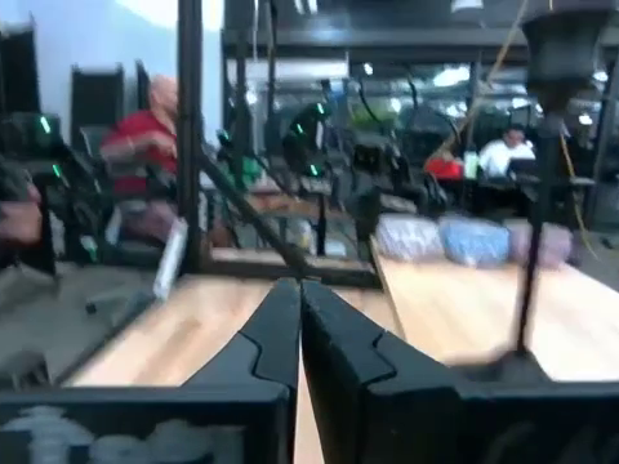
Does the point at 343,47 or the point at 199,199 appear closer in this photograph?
the point at 199,199

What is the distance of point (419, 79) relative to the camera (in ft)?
12.882

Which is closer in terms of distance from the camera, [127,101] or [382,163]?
[382,163]

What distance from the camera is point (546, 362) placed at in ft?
0.812

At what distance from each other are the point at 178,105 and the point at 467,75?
371.8cm

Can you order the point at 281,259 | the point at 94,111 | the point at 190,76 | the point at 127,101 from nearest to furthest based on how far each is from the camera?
the point at 190,76 → the point at 281,259 → the point at 94,111 → the point at 127,101

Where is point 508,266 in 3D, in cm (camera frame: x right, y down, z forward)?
(19.8, 3.4, 44.3)

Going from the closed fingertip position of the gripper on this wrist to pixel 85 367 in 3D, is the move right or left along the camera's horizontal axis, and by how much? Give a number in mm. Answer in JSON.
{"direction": "left", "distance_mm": 254}

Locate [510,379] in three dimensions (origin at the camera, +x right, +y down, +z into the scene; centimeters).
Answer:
(8.7, 6.5, 19.3)

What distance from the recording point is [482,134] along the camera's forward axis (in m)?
4.138

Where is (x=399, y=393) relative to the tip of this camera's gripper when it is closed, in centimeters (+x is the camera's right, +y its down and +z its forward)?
(1.2, 0.3, -5.3)

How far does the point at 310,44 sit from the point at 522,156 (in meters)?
2.256

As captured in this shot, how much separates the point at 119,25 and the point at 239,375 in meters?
4.107

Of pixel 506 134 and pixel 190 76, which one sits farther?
pixel 506 134

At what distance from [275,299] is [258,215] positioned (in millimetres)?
673

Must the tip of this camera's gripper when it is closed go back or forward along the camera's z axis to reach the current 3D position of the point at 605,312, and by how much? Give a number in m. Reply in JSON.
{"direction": "forward", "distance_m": 0.221}

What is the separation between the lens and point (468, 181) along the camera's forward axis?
13.632 feet

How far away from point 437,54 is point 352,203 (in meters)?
3.753

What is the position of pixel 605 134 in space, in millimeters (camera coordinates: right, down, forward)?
(2924, -970, 4456)

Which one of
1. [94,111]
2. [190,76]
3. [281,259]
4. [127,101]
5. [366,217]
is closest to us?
[366,217]

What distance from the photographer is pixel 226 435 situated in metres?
0.034

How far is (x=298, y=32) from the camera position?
3.998 m

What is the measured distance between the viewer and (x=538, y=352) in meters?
0.259

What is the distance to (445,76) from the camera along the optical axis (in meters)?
3.889

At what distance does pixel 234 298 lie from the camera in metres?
0.696

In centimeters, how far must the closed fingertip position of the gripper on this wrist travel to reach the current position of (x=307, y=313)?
2.1

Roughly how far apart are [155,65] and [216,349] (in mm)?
3889
